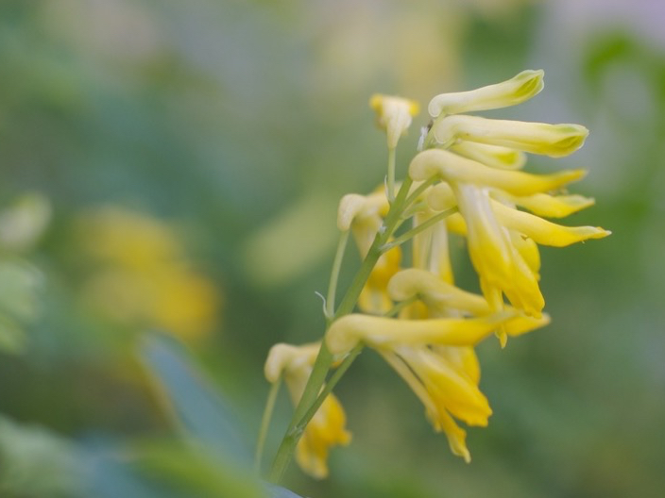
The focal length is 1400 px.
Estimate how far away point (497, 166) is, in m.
0.120
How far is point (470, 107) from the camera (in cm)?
12.6
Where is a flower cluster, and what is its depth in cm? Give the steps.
Location: (442, 218)
Edge pixels: (320, 475), (541, 71)
Span in the image = sqrt((541 - 320)**2 + (475 - 71)**2) = 460 px
Real span ~ 4.0 cm
Distance from the camera = focal length * real span / span in the image = 1400 * 4.0 / 460 = 12.2 cm
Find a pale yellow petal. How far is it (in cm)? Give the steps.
Location: (485, 173)
Edge pixels: (409, 165), (585, 174)
Span in the image = sqrt((585 - 409)**2 + (174 - 165)**2) = 176 px
Real span ~ 1.5 cm
Distance from the camera = focal length * real span / span in the image = 1400 * 1.5 / 176 = 11.9 cm
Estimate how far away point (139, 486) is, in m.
0.095
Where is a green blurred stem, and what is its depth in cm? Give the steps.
Location: (325, 355)
Edge pixels: (274, 482), (407, 176)
Span in the image = sqrt((407 - 274)**2 + (482 - 176)**2) = 334 px
Real span ~ 2.9 cm
Distance from the camera = focal length * real span / span in the image = 1400 * 2.9 / 334 = 12.2 cm
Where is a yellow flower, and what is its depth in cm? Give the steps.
Location: (433, 362)
Edge pixels: (334, 323), (489, 406)
Span in the image = sqrt((489 - 334)**2 + (406 - 323)**2) = 176 px
Real span ~ 1.5 cm
Distance from the camera = focal length * real span / span in the image = 1400 * 1.5 / 176 = 11.9 cm
